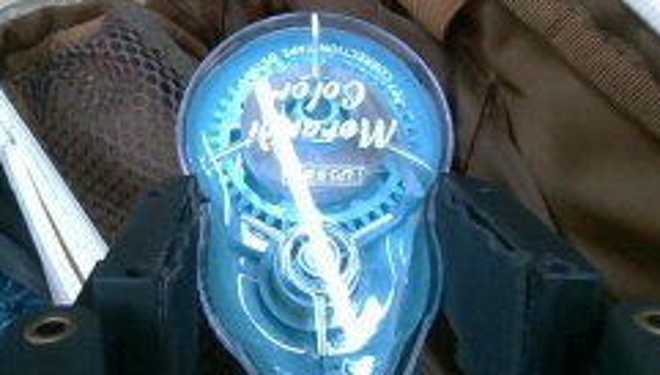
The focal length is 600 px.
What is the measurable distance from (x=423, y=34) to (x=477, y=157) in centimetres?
3.4

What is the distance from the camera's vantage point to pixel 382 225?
10.0 centimetres

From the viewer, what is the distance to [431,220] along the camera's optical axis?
10.3 cm

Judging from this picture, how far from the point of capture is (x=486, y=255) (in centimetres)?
8.5

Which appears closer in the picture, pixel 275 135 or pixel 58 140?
pixel 275 135

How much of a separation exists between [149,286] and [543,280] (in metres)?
0.047

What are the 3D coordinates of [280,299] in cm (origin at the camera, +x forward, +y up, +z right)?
(9.5, -1.8, -0.8)

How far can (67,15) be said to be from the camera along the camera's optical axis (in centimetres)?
16.6

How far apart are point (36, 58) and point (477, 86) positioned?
0.120 m

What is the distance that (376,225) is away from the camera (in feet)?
0.327

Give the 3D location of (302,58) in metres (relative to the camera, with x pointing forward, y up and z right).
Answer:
(0.111, 0.024, -0.005)

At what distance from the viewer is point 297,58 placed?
111 millimetres

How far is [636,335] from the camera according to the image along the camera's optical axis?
0.226 feet

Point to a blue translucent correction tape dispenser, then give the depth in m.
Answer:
[316,261], 0.096 m

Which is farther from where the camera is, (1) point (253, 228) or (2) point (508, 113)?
(2) point (508, 113)

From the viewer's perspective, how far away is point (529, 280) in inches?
2.99

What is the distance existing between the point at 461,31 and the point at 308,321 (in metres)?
0.074
